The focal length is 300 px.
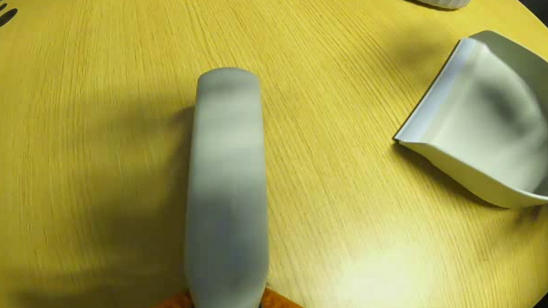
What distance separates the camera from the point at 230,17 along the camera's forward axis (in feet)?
0.681

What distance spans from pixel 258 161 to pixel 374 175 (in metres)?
0.085

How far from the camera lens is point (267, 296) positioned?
0.115 m

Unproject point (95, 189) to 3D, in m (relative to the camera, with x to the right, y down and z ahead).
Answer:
(-0.106, 0.025, 0.149)

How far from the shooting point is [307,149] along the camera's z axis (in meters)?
0.170

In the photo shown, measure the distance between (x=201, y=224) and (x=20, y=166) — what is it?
0.160 m

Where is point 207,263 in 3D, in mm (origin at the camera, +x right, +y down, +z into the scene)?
(-23, 45, 96)

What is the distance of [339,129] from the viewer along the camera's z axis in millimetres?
177

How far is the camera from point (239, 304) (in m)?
0.092

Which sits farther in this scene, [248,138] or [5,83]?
[5,83]

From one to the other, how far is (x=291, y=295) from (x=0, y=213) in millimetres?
207

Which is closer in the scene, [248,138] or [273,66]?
[248,138]

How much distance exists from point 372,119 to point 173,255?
0.153m

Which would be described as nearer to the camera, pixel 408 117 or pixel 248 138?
pixel 248 138

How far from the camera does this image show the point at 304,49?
0.199m

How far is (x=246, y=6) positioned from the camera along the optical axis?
214 mm

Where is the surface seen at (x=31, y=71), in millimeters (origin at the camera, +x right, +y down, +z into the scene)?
(-207, -87, 177)

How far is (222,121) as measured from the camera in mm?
122

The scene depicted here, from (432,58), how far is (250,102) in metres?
0.183

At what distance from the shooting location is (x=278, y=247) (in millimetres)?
147
